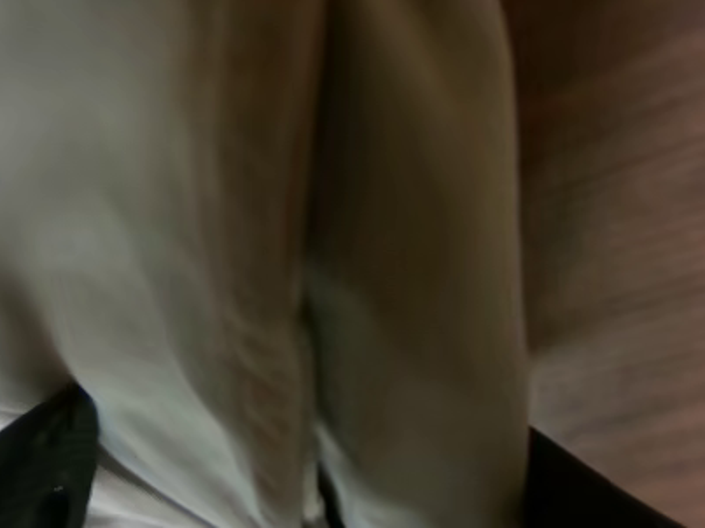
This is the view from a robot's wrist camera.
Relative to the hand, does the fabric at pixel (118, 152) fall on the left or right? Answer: left
